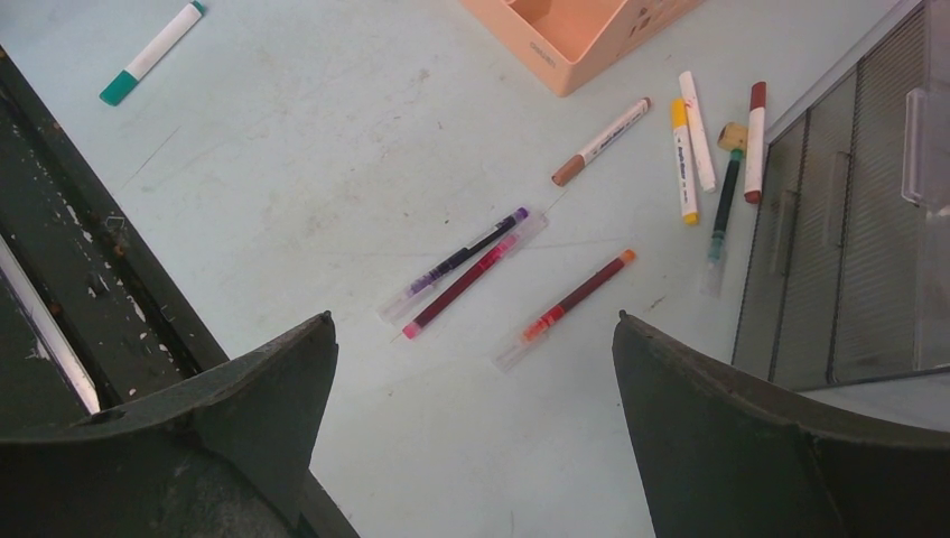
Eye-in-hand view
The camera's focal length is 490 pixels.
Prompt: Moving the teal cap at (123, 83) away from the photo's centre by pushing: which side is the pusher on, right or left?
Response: right

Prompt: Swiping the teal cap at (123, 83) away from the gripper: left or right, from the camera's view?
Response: left

